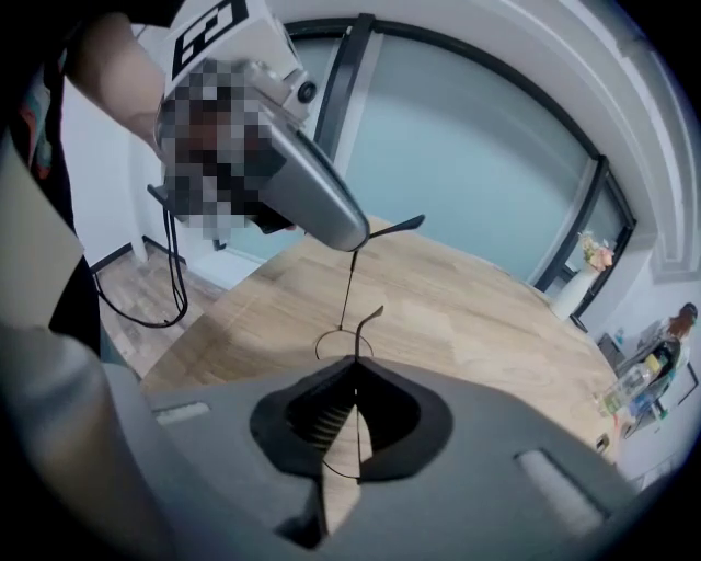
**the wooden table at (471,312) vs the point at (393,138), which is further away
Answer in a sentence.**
The farther one is the point at (393,138).

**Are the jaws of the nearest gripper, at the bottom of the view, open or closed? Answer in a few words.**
Closed or nearly closed

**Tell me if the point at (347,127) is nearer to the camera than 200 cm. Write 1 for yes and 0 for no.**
1

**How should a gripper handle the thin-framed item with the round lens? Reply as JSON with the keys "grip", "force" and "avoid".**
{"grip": "hold it by a thin arm or the frame", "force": "gentle", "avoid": "touching the lenses or bending the arms"}

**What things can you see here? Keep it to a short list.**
Table, glasses, vase of flowers, plastic bottle, handheld device, person's arm, window

